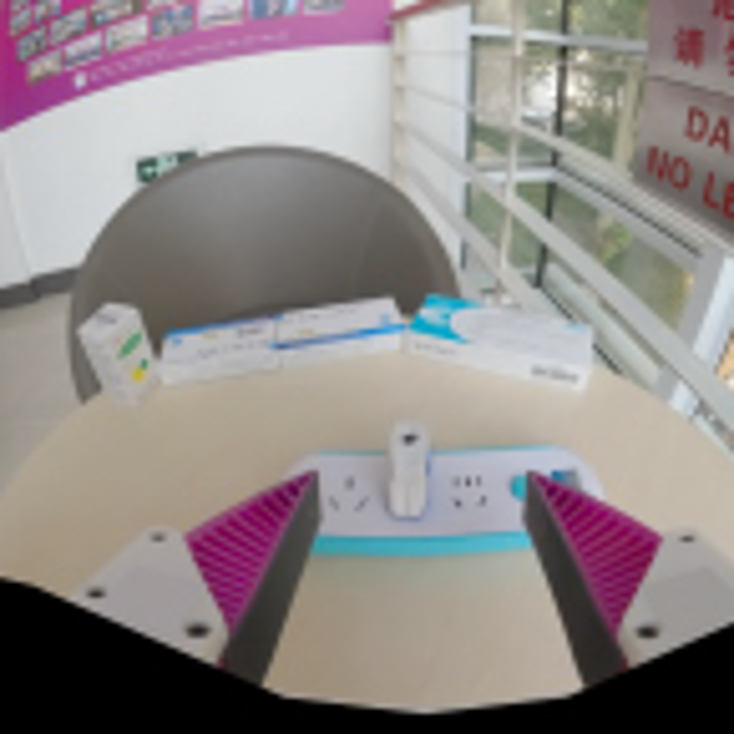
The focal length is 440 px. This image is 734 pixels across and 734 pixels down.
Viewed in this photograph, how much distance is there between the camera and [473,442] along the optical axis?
0.994 feet

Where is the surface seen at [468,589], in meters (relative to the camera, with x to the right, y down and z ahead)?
(0.052, 0.127, 0.222)

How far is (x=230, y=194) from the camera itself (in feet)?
2.967

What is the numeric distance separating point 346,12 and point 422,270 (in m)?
1.502

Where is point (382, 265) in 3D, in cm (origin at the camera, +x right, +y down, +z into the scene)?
(3.0, -21.6, 93.6)

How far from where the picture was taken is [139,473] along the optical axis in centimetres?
29.3

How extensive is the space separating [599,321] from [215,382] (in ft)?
7.935

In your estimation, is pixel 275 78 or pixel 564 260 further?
pixel 275 78

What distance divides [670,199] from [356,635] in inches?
21.11

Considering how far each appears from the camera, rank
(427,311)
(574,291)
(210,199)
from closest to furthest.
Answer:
(427,311), (210,199), (574,291)

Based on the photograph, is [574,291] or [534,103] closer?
[534,103]

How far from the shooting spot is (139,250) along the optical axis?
0.843 meters

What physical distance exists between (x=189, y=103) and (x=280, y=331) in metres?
1.886

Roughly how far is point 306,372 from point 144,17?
2.071m

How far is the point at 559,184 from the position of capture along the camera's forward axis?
2152 mm

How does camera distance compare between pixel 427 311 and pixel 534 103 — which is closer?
pixel 427 311

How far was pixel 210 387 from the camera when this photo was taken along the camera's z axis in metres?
0.364

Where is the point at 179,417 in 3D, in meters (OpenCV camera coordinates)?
(-0.153, 0.044, 0.336)

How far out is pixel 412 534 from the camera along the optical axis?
223 mm

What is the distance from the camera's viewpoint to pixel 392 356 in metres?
0.382

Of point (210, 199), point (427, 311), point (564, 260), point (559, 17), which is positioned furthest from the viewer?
point (559, 17)

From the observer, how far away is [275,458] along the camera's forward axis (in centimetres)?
30.4

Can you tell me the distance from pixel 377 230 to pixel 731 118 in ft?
2.423
